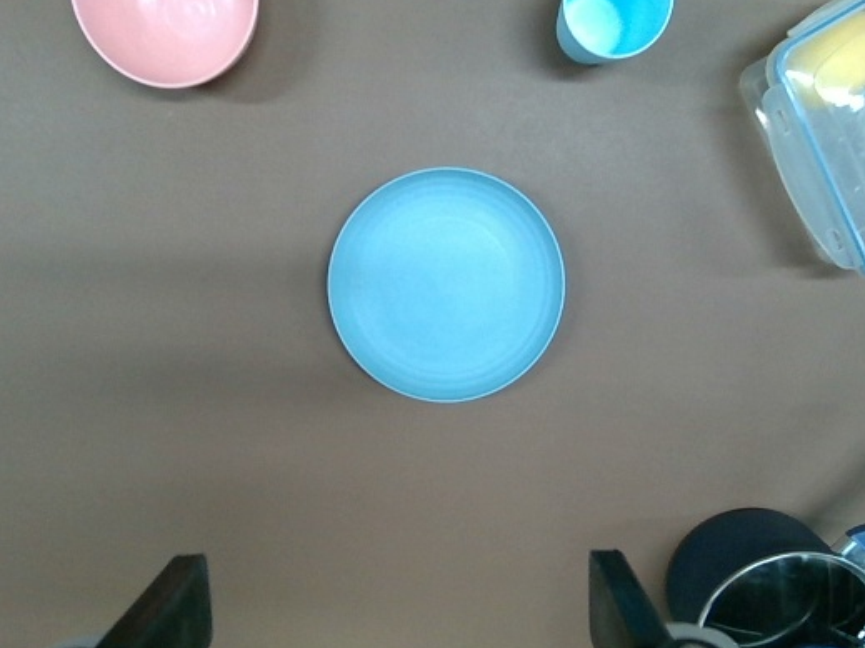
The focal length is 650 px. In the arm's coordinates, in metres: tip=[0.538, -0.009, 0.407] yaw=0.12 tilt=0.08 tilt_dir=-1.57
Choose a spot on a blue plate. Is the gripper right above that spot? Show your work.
Blue plate: pixel (445, 265)
Where the gripper would land: (431, 302)
Gap right in the picture ≈ 0.013 m
Gap up in the picture ≈ 0.032 m
Picture right, in the arm's axes = (cos(yaw), sin(yaw)) = (cos(0.12), sin(0.12)) = (0.993, 0.120)
Picture up, in the arm's axes = (-sin(yaw), cos(yaw)) = (-0.120, 0.993)
Move = gap right · picture right + gap up · picture up = 0.013 · (0.993, 0.120) + 0.032 · (-0.120, 0.993) = (0.009, 0.033) m
Goal = tip + move = (0.538, -0.009) + (0.009, 0.033) = (0.547, 0.024) m
Length of the move = √(0.009² + 0.033²) = 0.034 m
Lined up (within 0.02 m)? 0.034 ≥ 0.02, so no
